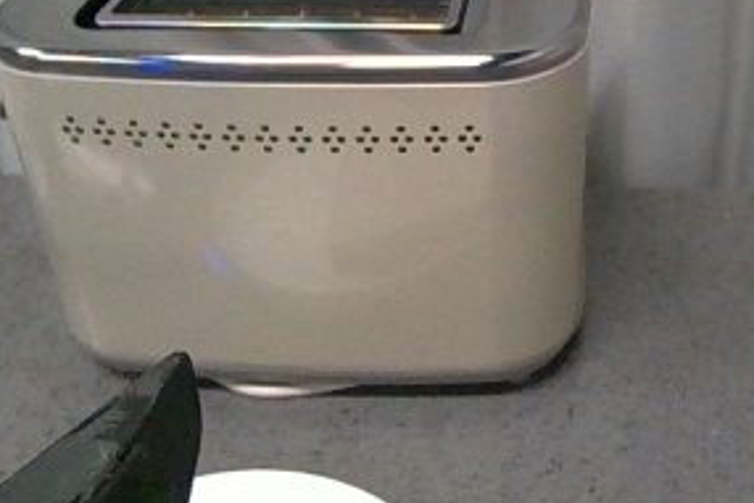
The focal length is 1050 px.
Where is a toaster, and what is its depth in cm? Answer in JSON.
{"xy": [301, 135], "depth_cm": 41.6}
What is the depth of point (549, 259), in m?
0.465
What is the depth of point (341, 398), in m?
0.499
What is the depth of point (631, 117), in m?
0.641
